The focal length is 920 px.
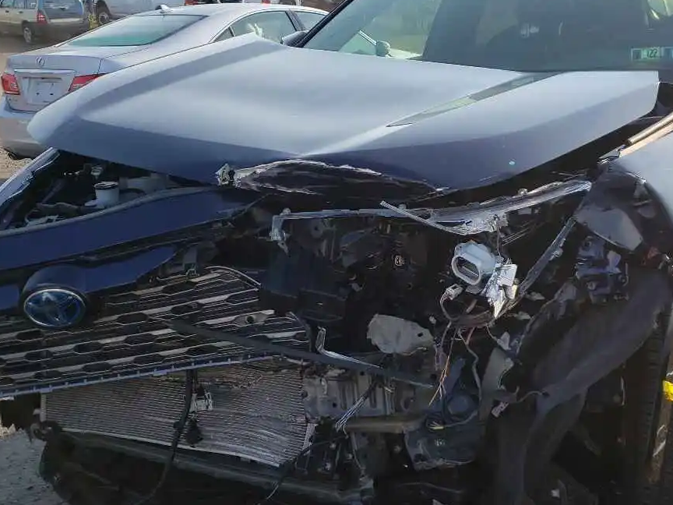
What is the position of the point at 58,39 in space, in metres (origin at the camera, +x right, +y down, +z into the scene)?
(-7.70, -5.93, 26.39)

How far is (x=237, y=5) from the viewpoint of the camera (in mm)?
9226

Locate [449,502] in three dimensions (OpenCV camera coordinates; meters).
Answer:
(0.28, 0.62, 2.29)

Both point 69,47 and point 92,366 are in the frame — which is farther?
point 69,47

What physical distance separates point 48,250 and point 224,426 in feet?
2.18

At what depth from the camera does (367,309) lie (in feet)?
7.18

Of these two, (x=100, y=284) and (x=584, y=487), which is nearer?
(x=100, y=284)

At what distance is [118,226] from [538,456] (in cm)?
111

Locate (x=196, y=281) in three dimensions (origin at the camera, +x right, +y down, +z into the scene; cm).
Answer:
(-33, 7, 219)

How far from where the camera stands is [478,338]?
84.1 inches

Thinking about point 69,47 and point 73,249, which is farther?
point 69,47

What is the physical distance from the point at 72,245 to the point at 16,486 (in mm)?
1651

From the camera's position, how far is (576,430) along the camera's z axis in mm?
2438

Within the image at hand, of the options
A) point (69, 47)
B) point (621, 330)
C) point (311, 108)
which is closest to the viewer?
point (621, 330)

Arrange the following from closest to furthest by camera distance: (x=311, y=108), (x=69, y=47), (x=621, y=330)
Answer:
(x=621, y=330), (x=311, y=108), (x=69, y=47)

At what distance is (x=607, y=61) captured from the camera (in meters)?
3.03

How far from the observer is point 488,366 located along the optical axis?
212 cm

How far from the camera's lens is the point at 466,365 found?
2146mm

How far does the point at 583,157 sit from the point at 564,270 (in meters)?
0.33

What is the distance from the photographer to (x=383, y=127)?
2.31m

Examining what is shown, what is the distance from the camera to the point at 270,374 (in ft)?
7.89

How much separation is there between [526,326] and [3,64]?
2264 centimetres

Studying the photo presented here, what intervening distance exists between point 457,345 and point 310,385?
400 mm
